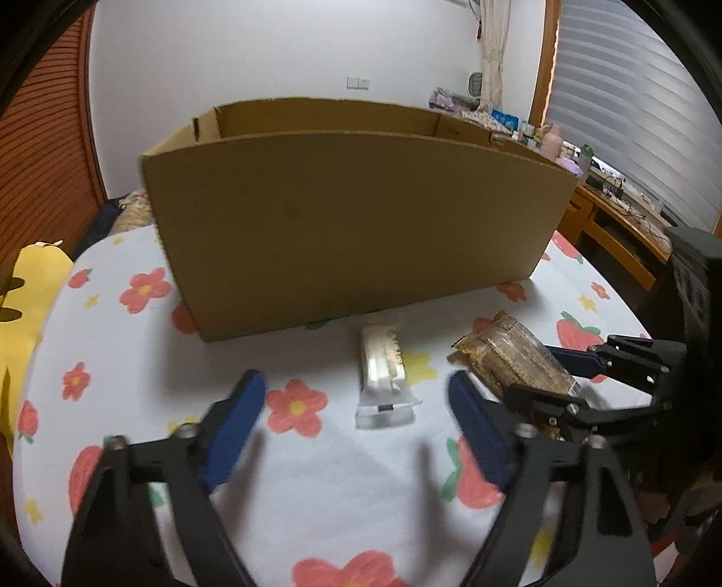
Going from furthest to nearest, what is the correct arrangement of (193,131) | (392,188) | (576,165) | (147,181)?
(576,165) > (193,131) > (392,188) > (147,181)

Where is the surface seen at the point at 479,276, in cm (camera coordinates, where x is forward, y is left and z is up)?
(21.4, -10.0, 1.9)

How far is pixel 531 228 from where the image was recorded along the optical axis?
0.192m

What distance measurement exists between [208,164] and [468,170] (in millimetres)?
128

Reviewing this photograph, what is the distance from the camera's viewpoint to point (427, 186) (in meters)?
0.132

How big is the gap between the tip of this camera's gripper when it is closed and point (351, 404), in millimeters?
28

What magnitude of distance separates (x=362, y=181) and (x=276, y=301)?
0.274ft

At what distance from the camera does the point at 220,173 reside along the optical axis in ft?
0.305

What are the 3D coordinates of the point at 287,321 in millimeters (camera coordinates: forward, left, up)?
(174, 46, -14)

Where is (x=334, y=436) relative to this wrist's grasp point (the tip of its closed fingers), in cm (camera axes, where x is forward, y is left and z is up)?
(0.1, 1.3, -3.6)

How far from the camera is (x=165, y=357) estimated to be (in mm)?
148

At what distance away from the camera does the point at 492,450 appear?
0.068 m

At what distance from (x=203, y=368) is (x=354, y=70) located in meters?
2.131

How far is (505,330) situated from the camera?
0.563ft

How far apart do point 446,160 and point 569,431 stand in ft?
0.491

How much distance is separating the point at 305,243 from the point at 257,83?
194.7 cm

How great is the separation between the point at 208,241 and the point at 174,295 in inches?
4.33

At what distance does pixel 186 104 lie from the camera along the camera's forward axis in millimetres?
1216

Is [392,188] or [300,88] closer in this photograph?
[392,188]

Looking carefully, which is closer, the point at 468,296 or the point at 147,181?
the point at 147,181

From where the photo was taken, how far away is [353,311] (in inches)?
7.45

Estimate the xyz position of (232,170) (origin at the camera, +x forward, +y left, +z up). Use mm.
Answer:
(94, 51, 52)

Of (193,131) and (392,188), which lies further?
(193,131)

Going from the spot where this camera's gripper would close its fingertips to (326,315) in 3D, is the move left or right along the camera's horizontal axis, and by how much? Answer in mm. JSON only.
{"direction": "left", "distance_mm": 21}

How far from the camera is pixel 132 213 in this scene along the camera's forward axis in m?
0.707

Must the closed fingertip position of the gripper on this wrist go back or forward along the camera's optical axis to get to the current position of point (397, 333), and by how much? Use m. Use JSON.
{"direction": "forward", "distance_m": 0.056}

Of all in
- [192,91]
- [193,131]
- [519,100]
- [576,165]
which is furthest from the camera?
[519,100]
